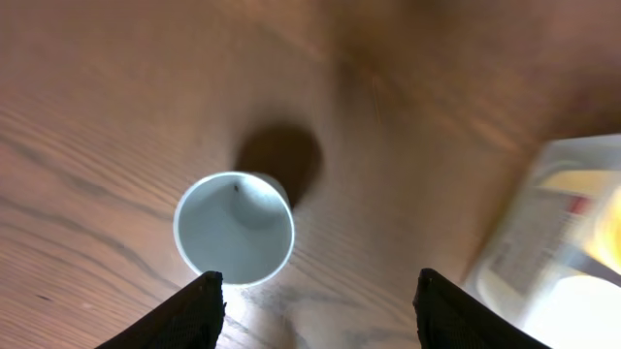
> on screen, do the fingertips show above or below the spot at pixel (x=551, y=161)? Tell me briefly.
In the frame, the fingertips are below the spot at pixel (x=551, y=161).
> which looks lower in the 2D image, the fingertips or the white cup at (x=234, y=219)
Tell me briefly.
In the 2D image, the fingertips appear lower than the white cup at (x=234, y=219).
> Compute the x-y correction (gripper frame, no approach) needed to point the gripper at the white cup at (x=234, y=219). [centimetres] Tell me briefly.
Move 7.0 cm to the left and 8.8 cm down.
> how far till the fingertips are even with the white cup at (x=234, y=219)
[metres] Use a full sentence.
Counting only the direction the gripper points, the white cup at (x=234, y=219) is ahead of the jaw tips by 0.165 m.
